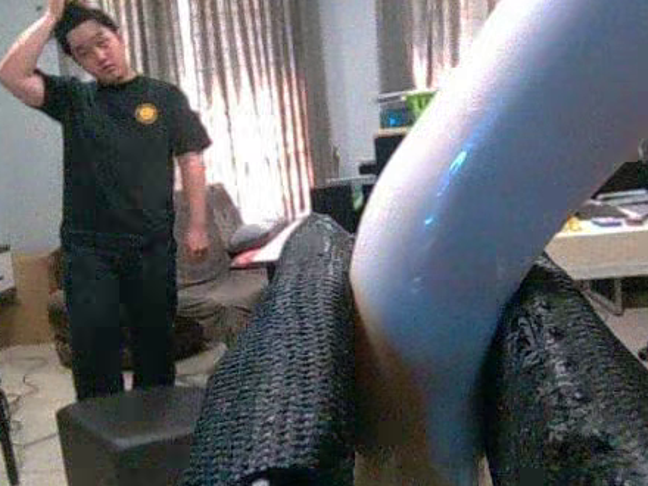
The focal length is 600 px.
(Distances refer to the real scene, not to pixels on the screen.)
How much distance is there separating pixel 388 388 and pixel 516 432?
0.018 metres

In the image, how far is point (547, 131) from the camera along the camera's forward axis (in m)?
0.066

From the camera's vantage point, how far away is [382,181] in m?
0.078

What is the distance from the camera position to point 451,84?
0.074 metres

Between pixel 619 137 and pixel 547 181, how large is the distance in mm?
10

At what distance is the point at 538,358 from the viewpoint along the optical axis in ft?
0.213

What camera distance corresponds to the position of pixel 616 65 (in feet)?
0.212

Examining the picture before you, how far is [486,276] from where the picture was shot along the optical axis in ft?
0.230

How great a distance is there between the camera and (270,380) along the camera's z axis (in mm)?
61

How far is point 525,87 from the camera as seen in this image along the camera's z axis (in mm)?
66

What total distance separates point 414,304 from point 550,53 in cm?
3.3

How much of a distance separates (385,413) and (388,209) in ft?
0.087

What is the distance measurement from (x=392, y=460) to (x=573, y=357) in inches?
1.19

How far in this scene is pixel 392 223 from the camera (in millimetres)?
73

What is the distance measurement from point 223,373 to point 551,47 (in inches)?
2.01

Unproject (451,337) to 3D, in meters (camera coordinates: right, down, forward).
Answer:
(0.015, 0.011, 0.072)

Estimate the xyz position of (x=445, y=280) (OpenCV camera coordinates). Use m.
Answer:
(0.014, 0.004, 0.071)

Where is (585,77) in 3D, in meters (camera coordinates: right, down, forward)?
(0.030, -0.019, 0.065)
